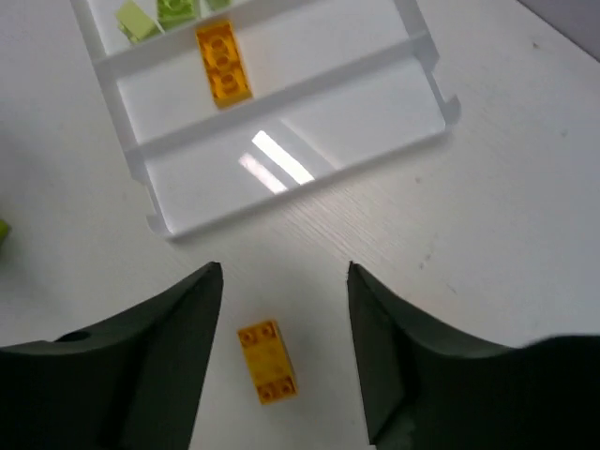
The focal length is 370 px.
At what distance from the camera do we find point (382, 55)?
31.7 cm

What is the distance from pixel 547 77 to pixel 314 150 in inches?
8.29

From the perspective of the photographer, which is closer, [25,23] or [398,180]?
[398,180]

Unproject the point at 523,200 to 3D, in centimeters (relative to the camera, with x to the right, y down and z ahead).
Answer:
(19.0, -2.6, 31.0)

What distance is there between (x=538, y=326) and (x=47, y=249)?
43.3cm

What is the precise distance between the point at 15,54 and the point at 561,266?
1.715ft

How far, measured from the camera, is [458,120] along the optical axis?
1.027ft

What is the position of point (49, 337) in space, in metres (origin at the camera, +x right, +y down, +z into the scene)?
(-0.224, 0.096, 0.324)

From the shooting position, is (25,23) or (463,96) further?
(25,23)

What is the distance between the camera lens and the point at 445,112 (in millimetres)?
310

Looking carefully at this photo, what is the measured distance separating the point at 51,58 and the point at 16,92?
0.045 meters

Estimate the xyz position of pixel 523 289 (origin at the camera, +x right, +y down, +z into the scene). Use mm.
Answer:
(188, 49, 306)

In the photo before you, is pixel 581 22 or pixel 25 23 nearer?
pixel 581 22

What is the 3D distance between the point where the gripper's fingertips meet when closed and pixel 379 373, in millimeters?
66

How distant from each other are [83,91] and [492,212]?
0.380m

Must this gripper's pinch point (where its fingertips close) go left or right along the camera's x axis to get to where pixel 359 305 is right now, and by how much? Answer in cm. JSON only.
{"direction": "right", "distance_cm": 2.6}

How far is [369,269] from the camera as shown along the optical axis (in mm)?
314

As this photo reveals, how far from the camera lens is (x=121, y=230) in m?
0.325

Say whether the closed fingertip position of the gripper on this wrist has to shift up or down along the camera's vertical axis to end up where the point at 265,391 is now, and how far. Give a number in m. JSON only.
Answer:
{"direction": "down", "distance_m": 0.111}

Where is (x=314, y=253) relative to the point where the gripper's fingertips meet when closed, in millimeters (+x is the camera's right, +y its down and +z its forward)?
(19, 3, 167)

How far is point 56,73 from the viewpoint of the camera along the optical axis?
33.5 cm

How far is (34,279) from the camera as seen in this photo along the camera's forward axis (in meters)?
0.327

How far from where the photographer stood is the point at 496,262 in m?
0.308

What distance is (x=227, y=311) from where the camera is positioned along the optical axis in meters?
0.317

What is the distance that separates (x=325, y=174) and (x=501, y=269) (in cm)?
16.9
